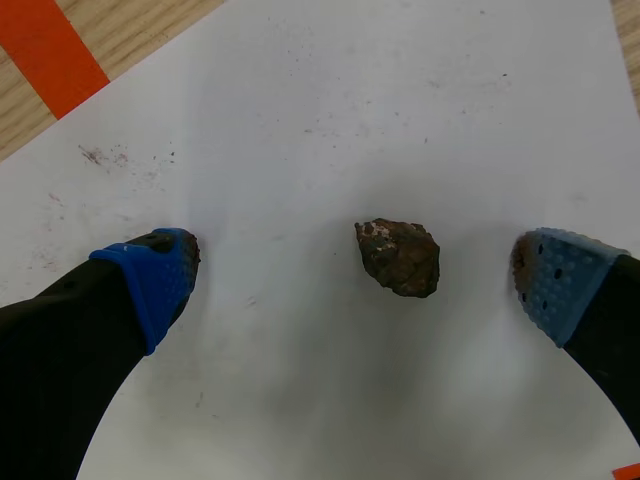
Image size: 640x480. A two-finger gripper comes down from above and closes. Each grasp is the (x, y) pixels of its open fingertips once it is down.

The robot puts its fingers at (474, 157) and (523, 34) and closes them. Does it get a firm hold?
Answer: No

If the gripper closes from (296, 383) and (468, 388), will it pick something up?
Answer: No

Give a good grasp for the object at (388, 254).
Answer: [[386, 306], [402, 179]]

